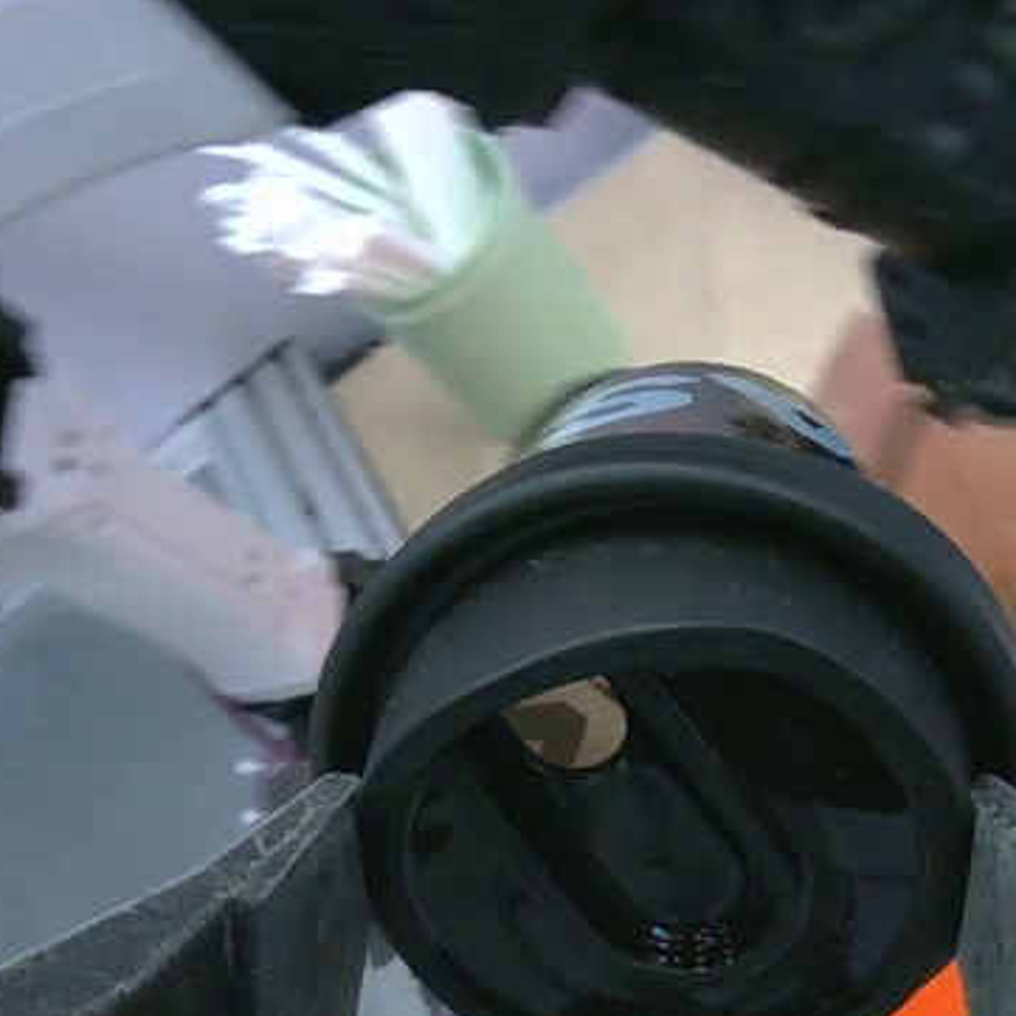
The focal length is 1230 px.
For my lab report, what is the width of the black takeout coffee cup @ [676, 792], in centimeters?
8.3 cm.
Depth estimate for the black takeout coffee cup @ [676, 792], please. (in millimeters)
144 mm.
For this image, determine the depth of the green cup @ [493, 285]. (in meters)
0.618 m.
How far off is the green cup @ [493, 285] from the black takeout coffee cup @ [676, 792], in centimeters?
52.6 cm.
